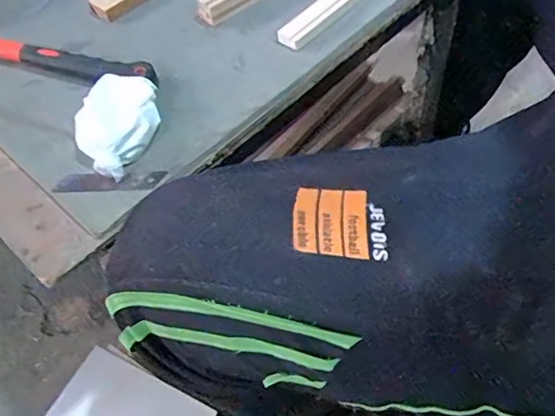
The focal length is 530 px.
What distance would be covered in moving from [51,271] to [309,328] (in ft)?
0.64

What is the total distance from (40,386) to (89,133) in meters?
0.59

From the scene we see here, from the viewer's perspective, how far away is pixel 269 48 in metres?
0.49

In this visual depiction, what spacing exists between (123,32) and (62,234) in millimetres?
234

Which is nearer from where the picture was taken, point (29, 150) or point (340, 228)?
point (340, 228)

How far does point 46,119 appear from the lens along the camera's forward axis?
479 millimetres

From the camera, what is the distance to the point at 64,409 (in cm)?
65.9

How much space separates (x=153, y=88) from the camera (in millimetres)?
449

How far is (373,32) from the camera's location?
1.677 ft

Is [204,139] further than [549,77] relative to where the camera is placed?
No

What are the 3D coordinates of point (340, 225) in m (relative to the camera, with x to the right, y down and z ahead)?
(0.036, 0.010, 0.300)

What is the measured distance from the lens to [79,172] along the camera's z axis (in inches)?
16.62

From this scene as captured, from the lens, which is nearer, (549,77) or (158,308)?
(158,308)

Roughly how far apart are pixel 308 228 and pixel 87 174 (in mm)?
207

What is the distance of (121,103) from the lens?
430mm

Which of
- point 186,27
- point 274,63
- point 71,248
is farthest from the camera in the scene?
point 186,27

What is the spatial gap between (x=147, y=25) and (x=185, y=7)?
43 millimetres

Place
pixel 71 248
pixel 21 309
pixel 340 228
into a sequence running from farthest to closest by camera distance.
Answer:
1. pixel 21 309
2. pixel 71 248
3. pixel 340 228

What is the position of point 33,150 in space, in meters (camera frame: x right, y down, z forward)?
(-0.209, -0.049, 0.450)

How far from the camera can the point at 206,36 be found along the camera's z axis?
51.3cm

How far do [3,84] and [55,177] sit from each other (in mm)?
154

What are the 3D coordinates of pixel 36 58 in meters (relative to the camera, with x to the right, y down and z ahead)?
(-0.231, -0.143, 0.504)

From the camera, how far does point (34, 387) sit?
32.93 inches
